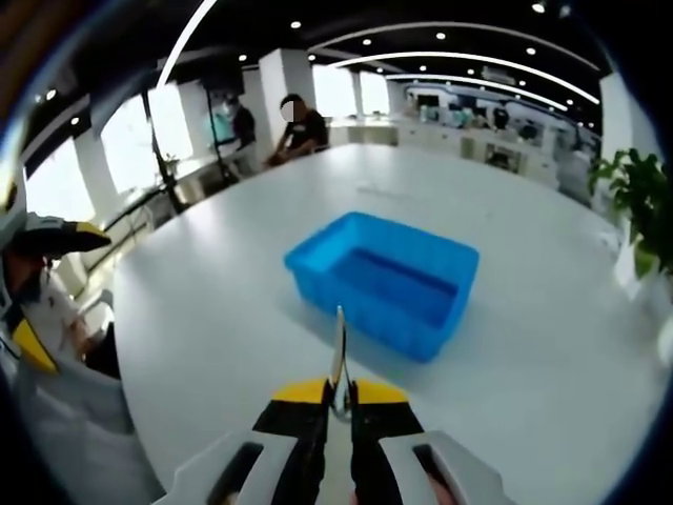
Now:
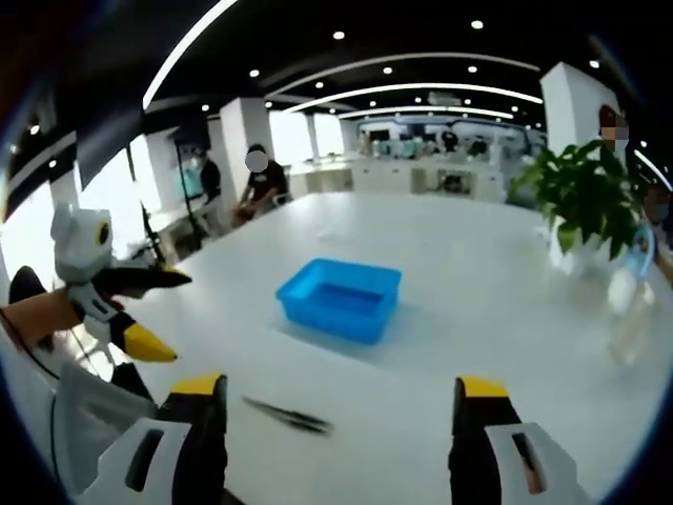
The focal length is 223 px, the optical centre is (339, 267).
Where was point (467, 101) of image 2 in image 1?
[522, 83]
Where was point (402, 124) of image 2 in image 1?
[452, 94]
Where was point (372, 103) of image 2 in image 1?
[422, 68]
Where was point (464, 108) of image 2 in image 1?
[518, 89]
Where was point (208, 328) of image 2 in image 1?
[195, 294]
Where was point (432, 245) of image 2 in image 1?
[499, 222]
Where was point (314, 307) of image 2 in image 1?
[341, 287]
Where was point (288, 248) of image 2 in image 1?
[318, 198]
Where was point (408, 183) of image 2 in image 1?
[457, 150]
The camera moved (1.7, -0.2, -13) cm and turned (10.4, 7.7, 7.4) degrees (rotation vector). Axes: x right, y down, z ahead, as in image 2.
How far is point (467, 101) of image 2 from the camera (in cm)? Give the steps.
Match in image 1: (522, 83)
Lens distortion: too large to triangulate
Estimated depth ≈ 318.9 cm
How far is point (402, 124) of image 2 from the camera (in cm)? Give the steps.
Match in image 1: (452, 94)
Lens distortion: too large to triangulate
Estimated depth ≈ 420.4 cm
